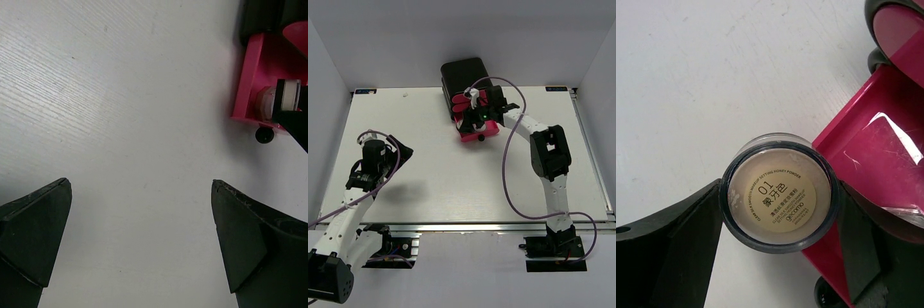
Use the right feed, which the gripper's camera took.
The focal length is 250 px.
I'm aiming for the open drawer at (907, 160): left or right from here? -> That's right.
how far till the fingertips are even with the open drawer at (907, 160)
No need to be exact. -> That'd be 4 centimetres.
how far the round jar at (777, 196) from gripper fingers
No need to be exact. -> approx 3 centimetres
